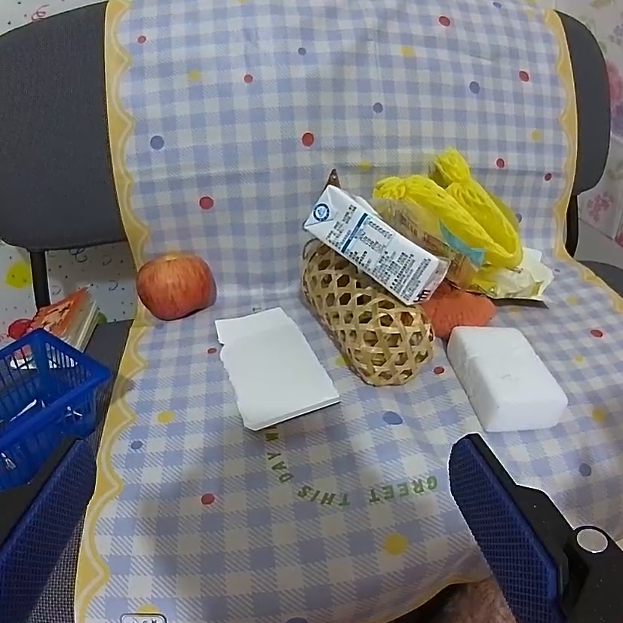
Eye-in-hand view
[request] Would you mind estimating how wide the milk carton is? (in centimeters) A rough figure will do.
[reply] Around 4 centimeters, I'd say.
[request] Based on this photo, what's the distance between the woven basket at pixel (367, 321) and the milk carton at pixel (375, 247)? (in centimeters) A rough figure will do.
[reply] 5 centimeters
